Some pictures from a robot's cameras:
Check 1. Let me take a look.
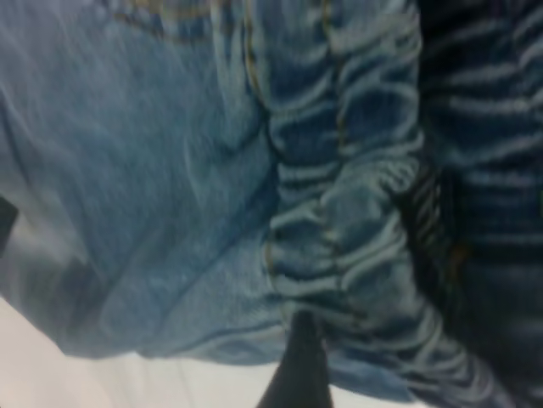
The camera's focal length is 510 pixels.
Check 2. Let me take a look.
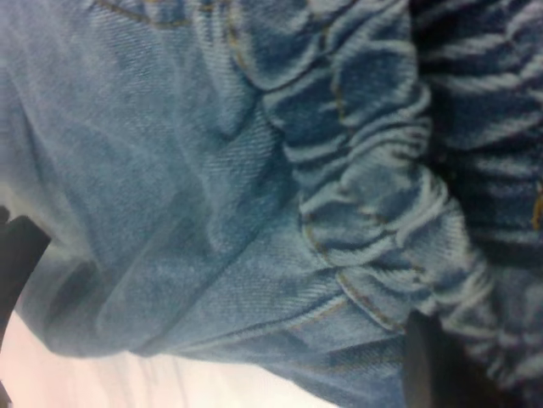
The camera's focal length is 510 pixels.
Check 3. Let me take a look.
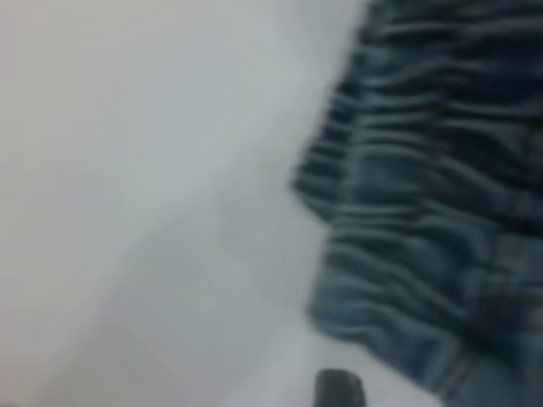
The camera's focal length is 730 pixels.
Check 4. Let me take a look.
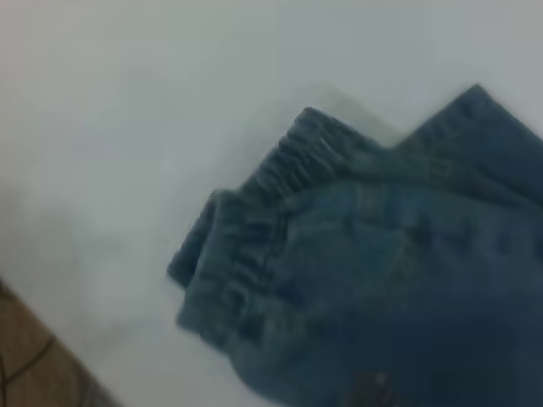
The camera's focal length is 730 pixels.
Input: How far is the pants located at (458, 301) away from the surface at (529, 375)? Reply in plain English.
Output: Measured in 3D, the distance from the pants located at (458, 301) to the surface at (529, 375) is 6.0 cm.
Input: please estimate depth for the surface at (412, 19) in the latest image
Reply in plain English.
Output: From where the picture was taken, the surface at (412, 19) in the latest image is about 50.7 cm away.
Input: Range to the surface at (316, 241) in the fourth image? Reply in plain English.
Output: The estimated depth of the surface at (316, 241) in the fourth image from the camera is 47.7 cm.
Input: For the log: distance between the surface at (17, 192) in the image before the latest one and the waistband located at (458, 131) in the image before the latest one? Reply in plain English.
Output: From the surface at (17, 192) in the image before the latest one to the waistband located at (458, 131) in the image before the latest one it is 23.7 cm.
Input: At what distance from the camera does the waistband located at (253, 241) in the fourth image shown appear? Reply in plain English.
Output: The camera's distance to the waistband located at (253, 241) in the fourth image shown comes out to 48.8 cm.
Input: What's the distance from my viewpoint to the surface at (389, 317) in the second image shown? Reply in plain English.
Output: The z-distance from the camera to the surface at (389, 317) in the second image shown is 12.1 cm.
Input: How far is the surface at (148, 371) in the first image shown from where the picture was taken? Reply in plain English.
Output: The range from the camera to the surface at (148, 371) in the first image shown is 35.6 cm.
